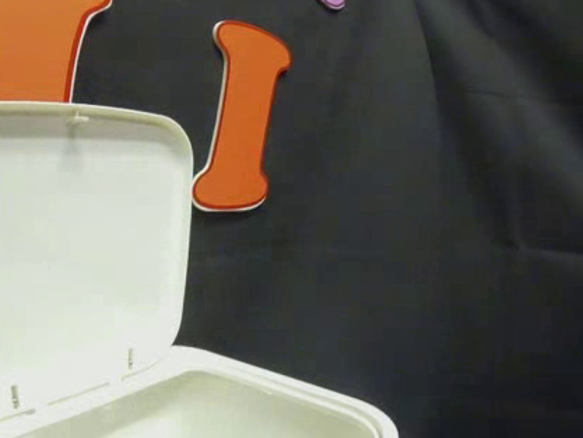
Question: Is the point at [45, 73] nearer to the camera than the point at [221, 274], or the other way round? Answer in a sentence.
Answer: Of the point at [221, 274] and the point at [45, 73], the lower depth value goes to the point at [45, 73].

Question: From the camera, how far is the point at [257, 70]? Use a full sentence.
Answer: The camera's distance to the point at [257, 70] comes out to 63.5 cm.

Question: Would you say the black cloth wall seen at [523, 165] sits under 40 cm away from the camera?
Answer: nope

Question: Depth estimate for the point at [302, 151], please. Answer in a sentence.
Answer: The point at [302, 151] lies at roughly 73.8 cm from the camera.

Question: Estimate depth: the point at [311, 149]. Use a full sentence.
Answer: The camera's distance to the point at [311, 149] comes out to 76.0 cm.

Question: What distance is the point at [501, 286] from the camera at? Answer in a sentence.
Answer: The distance between the lens and the point at [501, 286] is 83.2 cm.

